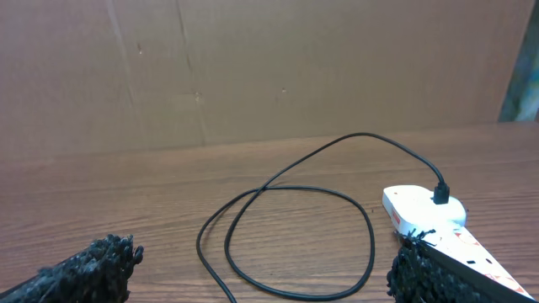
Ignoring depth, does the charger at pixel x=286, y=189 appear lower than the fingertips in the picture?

no

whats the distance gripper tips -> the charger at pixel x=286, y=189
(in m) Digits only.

0.359

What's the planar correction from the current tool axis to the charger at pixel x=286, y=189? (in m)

0.030 to the right, then 0.176 down

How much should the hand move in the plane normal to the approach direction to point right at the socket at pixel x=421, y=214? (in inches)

6.4 to the right, then 4.4 down

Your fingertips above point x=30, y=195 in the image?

no

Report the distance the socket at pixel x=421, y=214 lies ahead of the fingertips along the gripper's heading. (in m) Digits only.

0.165

